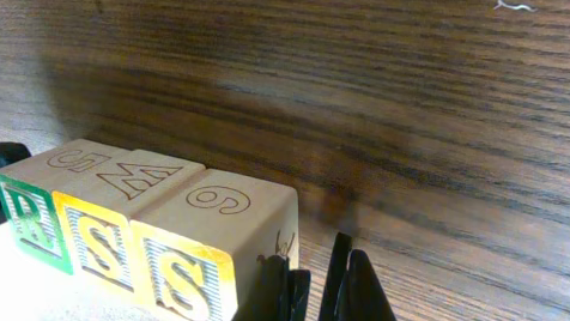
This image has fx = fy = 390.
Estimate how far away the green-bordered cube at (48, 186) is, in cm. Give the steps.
Physical span ~ 3.6 cm
Endpoints: (21, 246), (68, 143)
Span in the image = sqrt((68 - 21)**2 + (246 - 143)**2) = 113 px
Depth = focal length * physical span / span in the image = 390 * 3.6 / 113 = 12.4 cm
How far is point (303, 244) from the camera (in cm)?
11.1
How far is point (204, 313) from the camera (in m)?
0.091
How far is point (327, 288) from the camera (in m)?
0.092
